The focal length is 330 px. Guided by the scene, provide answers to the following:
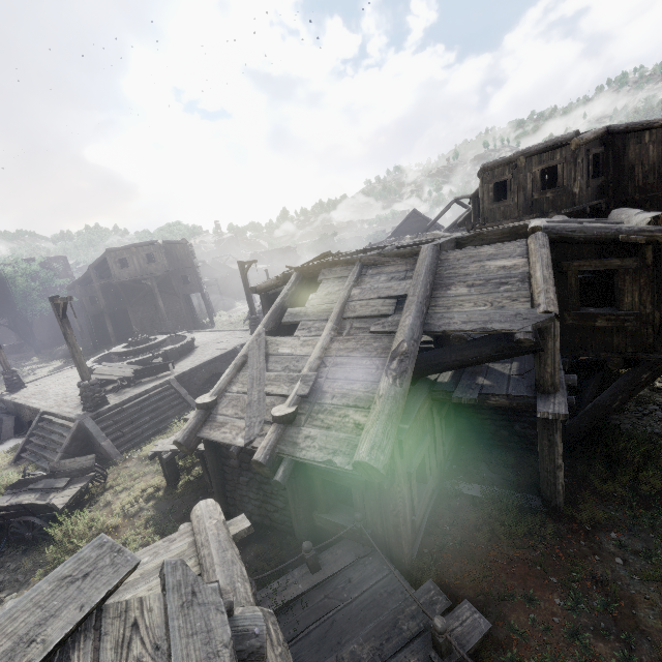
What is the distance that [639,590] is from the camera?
546 cm

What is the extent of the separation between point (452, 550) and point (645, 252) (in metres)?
7.33

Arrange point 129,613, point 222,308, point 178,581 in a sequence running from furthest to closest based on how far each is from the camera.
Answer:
point 222,308 → point 178,581 → point 129,613

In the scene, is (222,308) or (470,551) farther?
(222,308)

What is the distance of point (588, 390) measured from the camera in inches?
373

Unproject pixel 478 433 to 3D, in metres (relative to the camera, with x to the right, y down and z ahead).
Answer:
(4.36, 3.04, 9.79)

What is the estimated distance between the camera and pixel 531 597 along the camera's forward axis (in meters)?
5.62

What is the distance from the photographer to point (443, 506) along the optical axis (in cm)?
778

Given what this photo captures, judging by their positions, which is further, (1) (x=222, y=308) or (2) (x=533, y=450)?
(1) (x=222, y=308)

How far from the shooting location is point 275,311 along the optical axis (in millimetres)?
10156

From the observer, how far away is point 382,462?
17.0ft

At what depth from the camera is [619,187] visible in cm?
1450

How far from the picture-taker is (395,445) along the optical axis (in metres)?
5.82

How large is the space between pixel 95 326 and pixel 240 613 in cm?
4306

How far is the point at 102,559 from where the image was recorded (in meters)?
2.38

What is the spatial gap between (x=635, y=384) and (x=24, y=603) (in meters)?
10.5

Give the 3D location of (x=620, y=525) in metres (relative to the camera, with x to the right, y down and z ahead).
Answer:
(5.73, 3.86, 6.55)

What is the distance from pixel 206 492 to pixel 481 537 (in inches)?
292

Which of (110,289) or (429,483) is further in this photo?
(110,289)

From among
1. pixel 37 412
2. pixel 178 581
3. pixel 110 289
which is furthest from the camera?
pixel 110 289

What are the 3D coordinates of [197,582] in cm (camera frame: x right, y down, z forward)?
(-101, 190, 250)

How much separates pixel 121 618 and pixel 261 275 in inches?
3010

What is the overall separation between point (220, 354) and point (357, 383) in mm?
13315
